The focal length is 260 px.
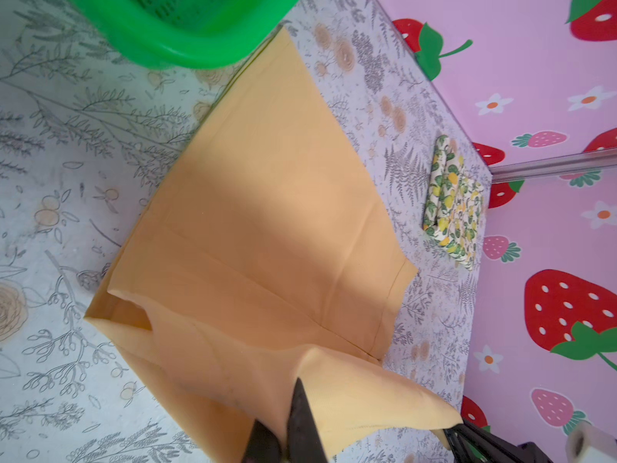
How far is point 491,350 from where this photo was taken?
0.687 meters

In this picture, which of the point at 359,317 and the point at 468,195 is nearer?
the point at 359,317

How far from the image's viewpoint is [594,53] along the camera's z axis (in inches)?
18.08

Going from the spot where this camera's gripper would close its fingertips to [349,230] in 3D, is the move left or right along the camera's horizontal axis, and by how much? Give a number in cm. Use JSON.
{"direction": "right", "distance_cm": 6.3}

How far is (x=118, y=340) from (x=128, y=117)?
16.1 centimetres

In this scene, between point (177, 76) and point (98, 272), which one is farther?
point (177, 76)

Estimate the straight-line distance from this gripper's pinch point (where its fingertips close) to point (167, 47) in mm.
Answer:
160

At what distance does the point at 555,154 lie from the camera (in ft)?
2.255

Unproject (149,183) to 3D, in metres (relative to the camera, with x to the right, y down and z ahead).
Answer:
(-0.132, -0.037, 0.203)

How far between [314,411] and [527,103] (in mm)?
698

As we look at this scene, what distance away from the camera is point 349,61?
1.189 feet

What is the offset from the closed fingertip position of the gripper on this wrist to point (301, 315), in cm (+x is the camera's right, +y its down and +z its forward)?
(-0.2, 4.1, 21.3)

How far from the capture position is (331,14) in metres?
0.339

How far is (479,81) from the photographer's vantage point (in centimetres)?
53.5

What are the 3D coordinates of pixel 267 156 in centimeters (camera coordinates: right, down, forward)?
(-4.6, -7.4, 27.7)

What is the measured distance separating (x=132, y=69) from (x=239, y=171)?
11.1cm

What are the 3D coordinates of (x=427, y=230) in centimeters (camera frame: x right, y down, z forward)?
(21.3, -0.1, 49.2)

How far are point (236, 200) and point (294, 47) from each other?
18.3cm

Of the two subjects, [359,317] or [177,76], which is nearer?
[177,76]

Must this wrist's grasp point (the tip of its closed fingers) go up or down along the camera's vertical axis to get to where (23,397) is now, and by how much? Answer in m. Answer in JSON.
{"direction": "down", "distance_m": 0.051}

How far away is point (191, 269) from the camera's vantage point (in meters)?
0.223

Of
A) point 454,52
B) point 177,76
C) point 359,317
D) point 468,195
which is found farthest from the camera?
point 468,195

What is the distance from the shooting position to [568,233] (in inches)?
25.86

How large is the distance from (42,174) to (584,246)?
0.922 meters

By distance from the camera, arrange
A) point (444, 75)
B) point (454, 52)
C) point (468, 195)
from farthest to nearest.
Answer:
point (468, 195), point (444, 75), point (454, 52)

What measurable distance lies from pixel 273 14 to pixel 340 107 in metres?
0.189

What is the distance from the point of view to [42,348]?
0.160 metres
